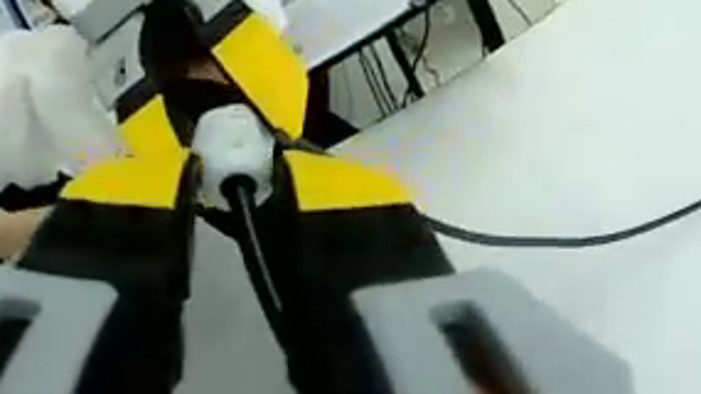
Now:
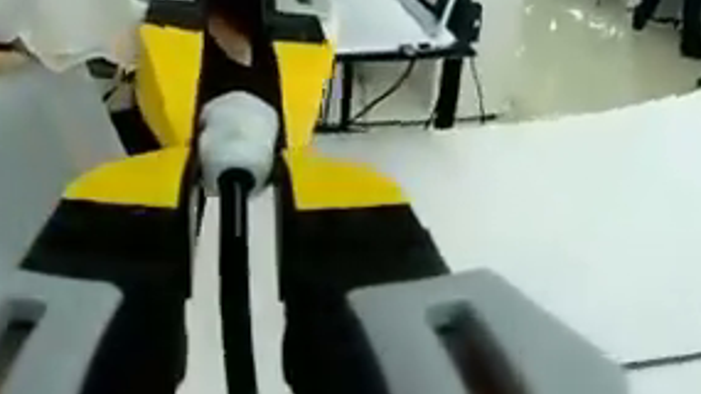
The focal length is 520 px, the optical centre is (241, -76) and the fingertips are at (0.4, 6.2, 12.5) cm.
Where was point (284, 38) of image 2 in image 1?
[219, 39]
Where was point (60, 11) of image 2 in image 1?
[67, 132]
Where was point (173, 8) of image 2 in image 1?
[134, 94]
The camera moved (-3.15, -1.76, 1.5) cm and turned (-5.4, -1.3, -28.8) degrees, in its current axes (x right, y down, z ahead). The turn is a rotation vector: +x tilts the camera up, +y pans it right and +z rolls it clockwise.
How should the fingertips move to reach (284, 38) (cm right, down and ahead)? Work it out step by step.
Same point in image 1: (219, 39)
Lens distortion: small
With the camera's turn undone = (219, 39) rotated by (5.4, 1.3, 28.8) degrees = (191, -31)
Parallax in x = 191 − 284 = -93 px
Pixels from centre = 191 − 241 = -50 px
Depth = (focal length × move right − pixels from centre × move ahead) ÷ parallax = (520 × (-3.15) − (-50) × 1.5) ÷ (-93) = (-1638 − (-75)) ÷ (-93) = -1563 ÷ (-93) = 16.8 cm
Right of the camera = (x − centre x) × depth ÷ focal length = (284 − 241) × 16.8 ÷ 520 = 1.4 cm
Down from the camera = (y − centre y) × depth ÷ focal length = (38 − (-76)) × 16.8 ÷ 520 = 3.7 cm
From the fingertips = (right, down, depth) − fingertips = (1.4, 3.7, 16.8) − (0.4, 6.2, 12.5) = (1.0, -2.5, 4.3) cm
Between the fingers? no
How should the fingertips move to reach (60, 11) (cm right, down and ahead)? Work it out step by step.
Same point in image 1: (67, 132)
Lens distortion: too large to triangulate
Depth ≈ 33.6 cm
Right of the camera ≈ -12.4 cm
Down from the camera ≈ 5.9 cm
From the fingertips = (right, down, depth) − fingertips = (-12.4, 5.9, 33.6) − (0.4, 6.2, 12.5) = (-12.8, -0.3, 21.1) cm
Between the fingers? no
